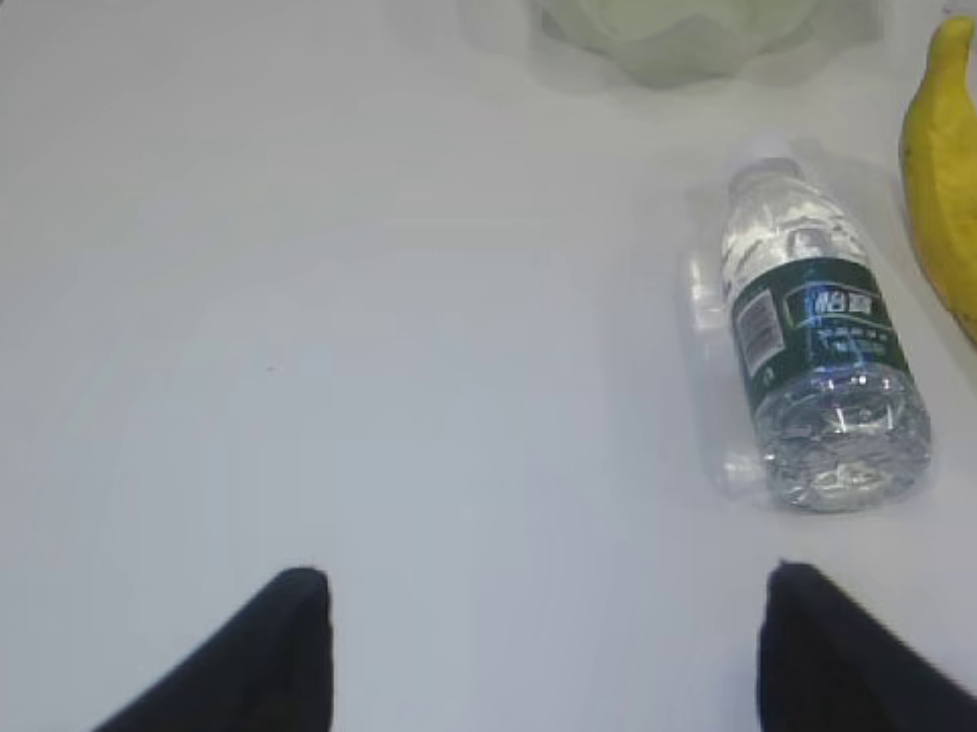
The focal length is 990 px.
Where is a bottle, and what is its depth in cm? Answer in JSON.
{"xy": [842, 423], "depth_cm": 34.5}
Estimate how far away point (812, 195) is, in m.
0.420
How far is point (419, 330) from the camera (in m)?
0.448
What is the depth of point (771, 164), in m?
0.448
